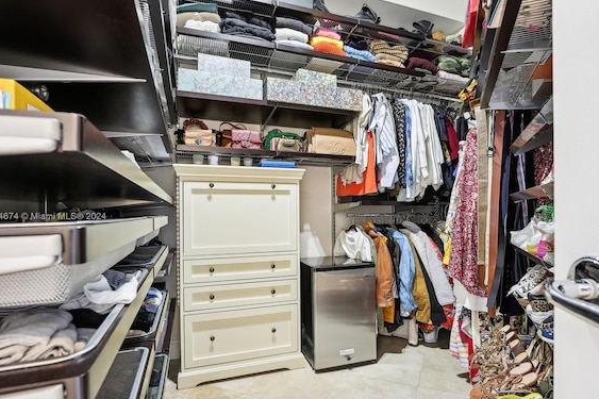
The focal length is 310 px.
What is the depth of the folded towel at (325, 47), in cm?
219.1
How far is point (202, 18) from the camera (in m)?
1.954
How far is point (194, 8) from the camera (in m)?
1.961
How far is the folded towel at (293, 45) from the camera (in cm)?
211.1
